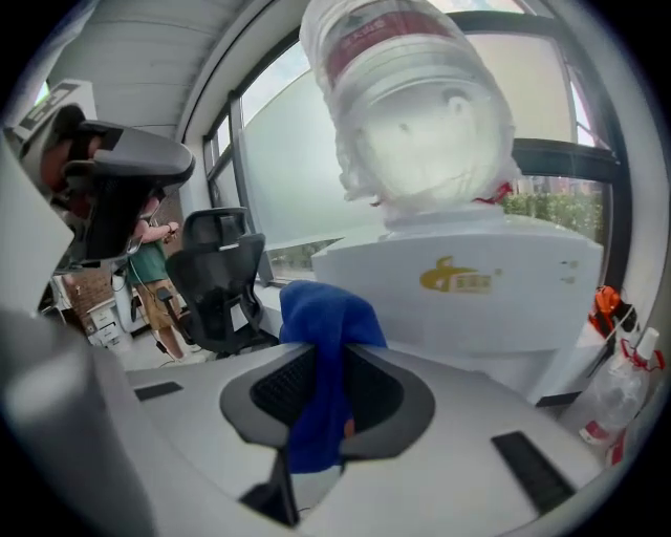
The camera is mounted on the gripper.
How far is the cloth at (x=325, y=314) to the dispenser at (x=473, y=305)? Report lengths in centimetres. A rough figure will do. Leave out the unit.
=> 11
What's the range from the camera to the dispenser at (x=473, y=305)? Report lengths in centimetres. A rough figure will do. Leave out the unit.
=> 10
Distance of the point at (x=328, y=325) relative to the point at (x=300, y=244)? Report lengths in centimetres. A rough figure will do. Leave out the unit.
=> 118
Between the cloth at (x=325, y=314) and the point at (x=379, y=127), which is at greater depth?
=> point at (x=379, y=127)
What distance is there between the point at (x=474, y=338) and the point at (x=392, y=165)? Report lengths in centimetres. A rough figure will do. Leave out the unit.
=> 19
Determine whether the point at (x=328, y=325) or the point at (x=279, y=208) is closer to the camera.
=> point at (x=328, y=325)
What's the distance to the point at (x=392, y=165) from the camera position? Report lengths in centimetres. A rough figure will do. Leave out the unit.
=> 15
